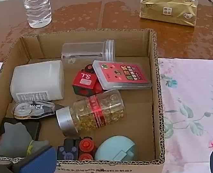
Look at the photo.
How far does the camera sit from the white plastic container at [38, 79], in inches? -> 14.5
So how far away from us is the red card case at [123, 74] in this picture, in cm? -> 37.3
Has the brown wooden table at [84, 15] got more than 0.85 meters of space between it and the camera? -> no
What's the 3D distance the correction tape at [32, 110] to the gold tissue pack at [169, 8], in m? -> 0.361
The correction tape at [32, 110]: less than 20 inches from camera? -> yes
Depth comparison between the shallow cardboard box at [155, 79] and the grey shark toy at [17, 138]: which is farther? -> shallow cardboard box
